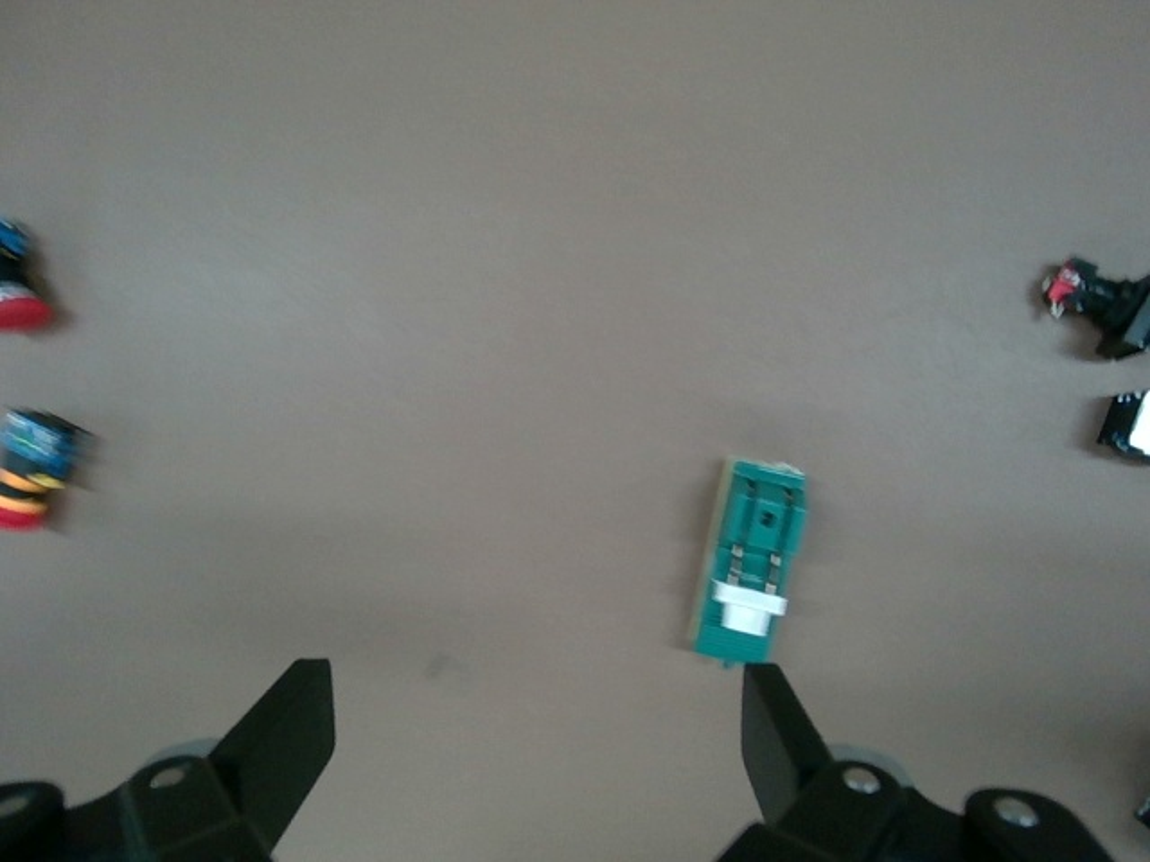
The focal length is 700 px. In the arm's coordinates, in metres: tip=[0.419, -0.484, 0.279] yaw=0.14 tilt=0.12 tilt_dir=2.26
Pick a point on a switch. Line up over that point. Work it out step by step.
Switch: at (755, 561)
Spot straight below the gripper: (594, 540)
Gap right in the image ≈ 0.095 m
Gap up in the image ≈ -0.008 m
Image right, in the arm's axes = (cos(yaw), sin(yaw)) = (cos(0.14), sin(0.14)) = (0.990, 0.140)
Image up, in the arm's axes = (-sin(yaw), cos(yaw)) = (-0.140, 0.990)
Move = gap right · image right + gap up · image up = 0.095 · (0.990, 0.140) + (-0.008) · (-0.140, 0.990) = (0.095, 0.005) m
New position = tip + move = (0.419, -0.484) + (0.095, 0.005) = (0.514, -0.479) m
Length of the move = √(0.095² + 0.005²) = 0.095 m
Lined up before the move (within 0.02 m)? 0.095 ≥ 0.02, so no
